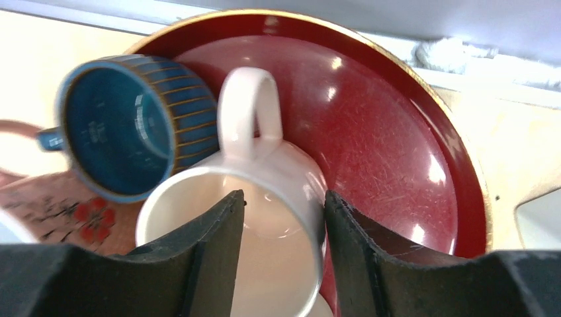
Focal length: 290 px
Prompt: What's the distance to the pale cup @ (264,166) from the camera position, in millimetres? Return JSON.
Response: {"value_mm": 133}

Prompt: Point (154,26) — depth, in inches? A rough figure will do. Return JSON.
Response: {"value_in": 8}

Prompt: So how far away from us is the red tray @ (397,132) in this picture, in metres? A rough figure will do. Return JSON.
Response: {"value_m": 0.18}

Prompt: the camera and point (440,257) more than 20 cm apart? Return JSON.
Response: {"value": false}

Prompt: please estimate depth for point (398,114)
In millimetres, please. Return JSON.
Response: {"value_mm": 179}

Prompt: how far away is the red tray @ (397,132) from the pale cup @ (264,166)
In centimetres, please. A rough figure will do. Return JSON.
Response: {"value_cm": 10}

